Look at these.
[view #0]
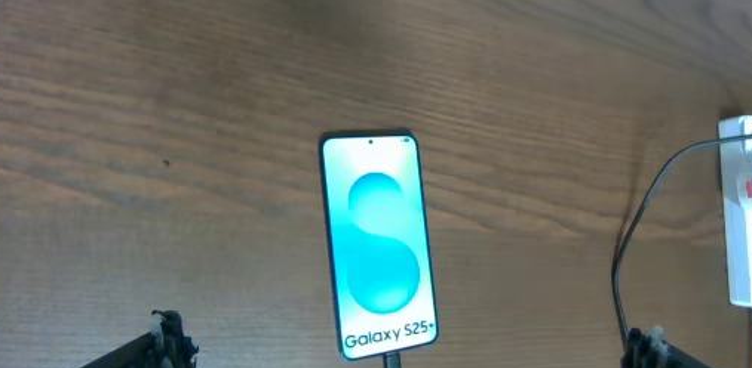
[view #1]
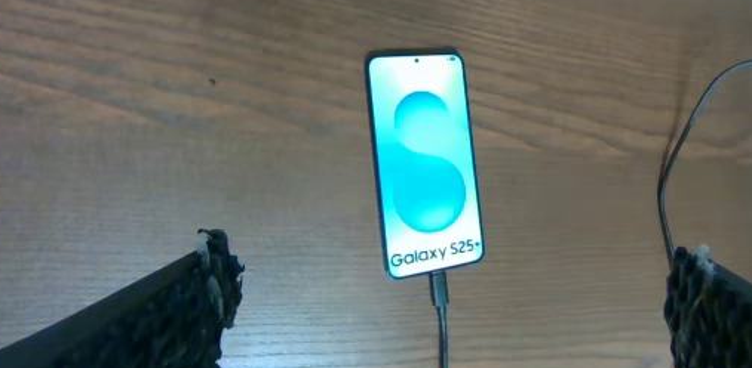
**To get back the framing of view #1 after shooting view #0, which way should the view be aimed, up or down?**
Down

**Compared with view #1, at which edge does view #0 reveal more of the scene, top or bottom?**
Top

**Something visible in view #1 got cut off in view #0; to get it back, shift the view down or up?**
Down

